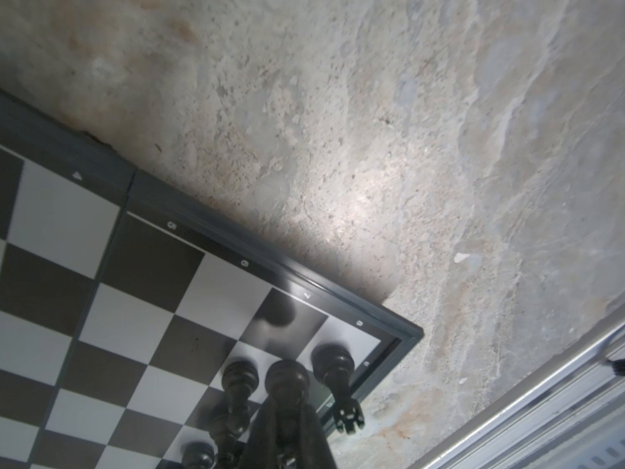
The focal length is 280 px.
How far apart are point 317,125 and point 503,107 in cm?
7.1

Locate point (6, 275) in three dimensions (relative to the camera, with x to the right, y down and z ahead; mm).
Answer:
(-104, 13, 84)

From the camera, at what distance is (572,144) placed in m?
0.130

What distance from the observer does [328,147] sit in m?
0.111

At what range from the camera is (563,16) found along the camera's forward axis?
0.364 ft

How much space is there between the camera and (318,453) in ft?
0.220

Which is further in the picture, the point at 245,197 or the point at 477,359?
the point at 477,359

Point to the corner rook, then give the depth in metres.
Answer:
(333, 361), 0.118 metres

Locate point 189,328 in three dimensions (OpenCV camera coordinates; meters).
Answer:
(-0.049, 0.035, 0.105)

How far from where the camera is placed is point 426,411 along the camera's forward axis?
0.603 feet

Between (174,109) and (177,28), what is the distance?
0.87 inches

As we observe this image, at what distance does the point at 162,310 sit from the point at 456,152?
0.129 meters

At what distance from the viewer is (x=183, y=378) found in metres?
0.113

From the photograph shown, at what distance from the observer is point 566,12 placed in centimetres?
11.1

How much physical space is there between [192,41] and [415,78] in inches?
3.03

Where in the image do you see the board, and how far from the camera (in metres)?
(43, 230), 0.082 metres

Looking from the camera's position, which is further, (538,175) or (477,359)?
(477,359)

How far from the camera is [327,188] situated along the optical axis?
0.116 meters

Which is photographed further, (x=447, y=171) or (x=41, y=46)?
(x=447, y=171)
